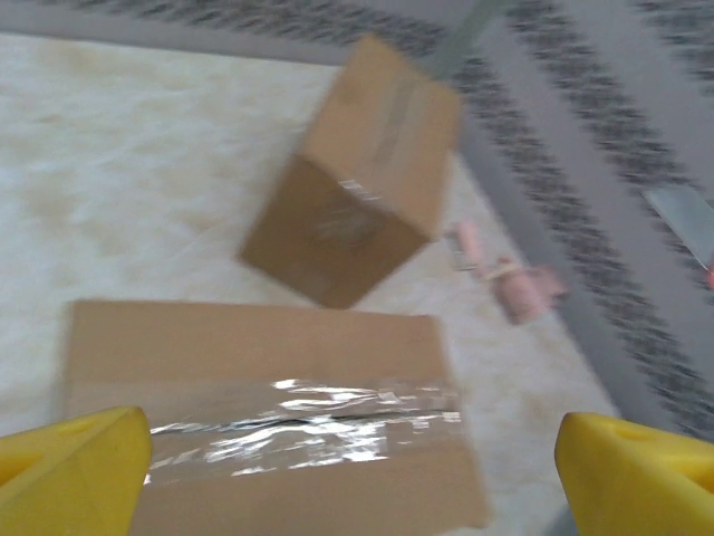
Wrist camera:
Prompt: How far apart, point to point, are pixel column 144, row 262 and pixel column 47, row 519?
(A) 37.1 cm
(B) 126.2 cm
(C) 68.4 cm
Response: A

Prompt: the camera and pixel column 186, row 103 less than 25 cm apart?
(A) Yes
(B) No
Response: B

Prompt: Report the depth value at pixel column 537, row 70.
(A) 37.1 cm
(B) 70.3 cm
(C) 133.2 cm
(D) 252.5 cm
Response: B

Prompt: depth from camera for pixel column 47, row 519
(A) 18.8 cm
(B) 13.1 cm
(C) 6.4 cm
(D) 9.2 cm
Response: C

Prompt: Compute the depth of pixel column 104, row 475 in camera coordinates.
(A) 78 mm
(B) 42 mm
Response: A

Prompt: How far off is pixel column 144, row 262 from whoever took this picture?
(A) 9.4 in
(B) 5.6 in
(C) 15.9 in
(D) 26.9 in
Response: C

